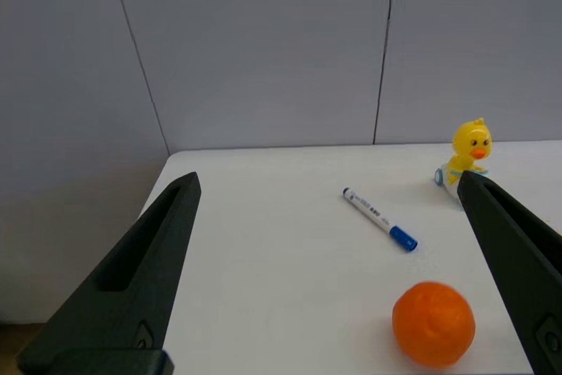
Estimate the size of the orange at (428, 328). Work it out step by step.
Physical span: about 7.5 cm
Opposite edges: (406, 353), (459, 295)
Apparent span = sqrt((459 - 406)^2 + (353 - 295)^2) = 79 px
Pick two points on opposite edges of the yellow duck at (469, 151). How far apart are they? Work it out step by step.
Physical span: about 4.7 cm
Opposite edges: (453, 148), (487, 156)
Apparent span = sqrt((487 - 453)^2 + (156 - 148)^2) = 35 px
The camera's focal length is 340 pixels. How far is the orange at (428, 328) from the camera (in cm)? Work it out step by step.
Depth = focal length * physical span / apparent span = 340 * 7.5 / 79 = 32.3 cm
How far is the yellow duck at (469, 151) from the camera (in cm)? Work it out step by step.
Depth = focal length * physical span / apparent span = 340 * 4.7 / 35 = 45.7 cm
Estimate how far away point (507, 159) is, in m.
0.628
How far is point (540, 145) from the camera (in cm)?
66.2
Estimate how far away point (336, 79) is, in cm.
59.4
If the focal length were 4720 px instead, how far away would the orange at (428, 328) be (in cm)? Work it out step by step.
Depth = focal length * physical span / apparent span = 4720 * 7.5 / 79 = 448.1 cm
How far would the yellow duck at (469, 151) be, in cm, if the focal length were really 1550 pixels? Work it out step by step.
Depth = focal length * physical span / apparent span = 1550 * 4.7 / 35 = 208.1 cm
